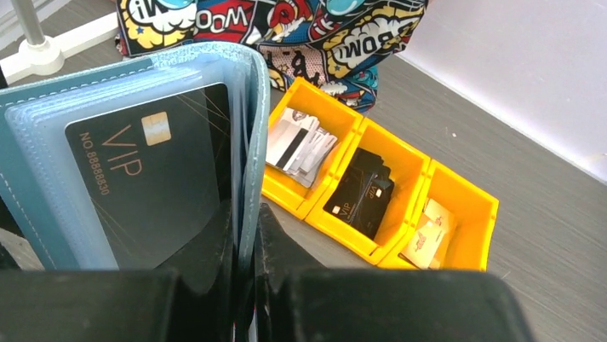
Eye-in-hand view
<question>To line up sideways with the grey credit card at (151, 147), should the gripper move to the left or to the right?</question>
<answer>Left.</answer>
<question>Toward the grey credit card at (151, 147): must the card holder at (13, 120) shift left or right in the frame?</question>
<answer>Right.</answer>
